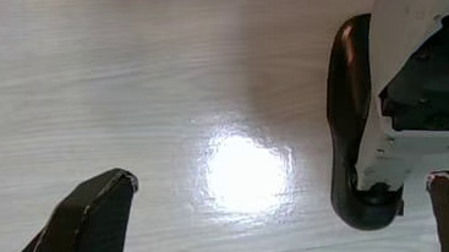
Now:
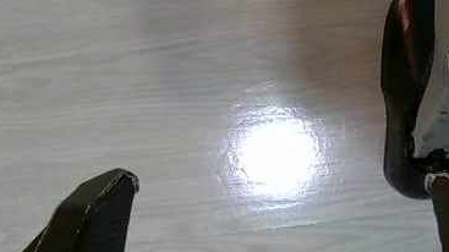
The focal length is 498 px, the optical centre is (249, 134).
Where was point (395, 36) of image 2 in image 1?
[340, 67]
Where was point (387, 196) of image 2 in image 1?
[334, 226]
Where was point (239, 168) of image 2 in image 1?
[189, 198]
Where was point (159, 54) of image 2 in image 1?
[103, 84]
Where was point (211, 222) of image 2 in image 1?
out of view
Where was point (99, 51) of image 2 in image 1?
[41, 81]
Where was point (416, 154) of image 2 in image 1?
[359, 187]
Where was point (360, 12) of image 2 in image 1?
[305, 44]
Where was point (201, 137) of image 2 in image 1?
[147, 168]
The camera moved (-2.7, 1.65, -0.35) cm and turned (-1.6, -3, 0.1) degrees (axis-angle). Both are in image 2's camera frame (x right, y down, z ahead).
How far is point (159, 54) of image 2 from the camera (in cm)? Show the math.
Same point in image 1: (103, 84)
Lens distortion: small
Corrected for the turn = (103, 84) rotated by (1.6, 3, -0.1) degrees = (130, 71)
Shift in x = 130 − 159 = -29 px
Pixels from centre = 130 − 249 = -119 px
Depth = (focal length × move right − pixels from centre × move ahead) ÷ shift = (498 × (-2.7) − (-119) × (-0.35)) ÷ (-29) = (-1344.6 − 41.65) ÷ (-29) = -1386.25 ÷ (-29) = 47.8 cm
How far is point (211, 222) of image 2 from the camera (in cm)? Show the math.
Same point in image 1: out of view, so can't triangulate
Depth by eye ≈ 52.9 cm
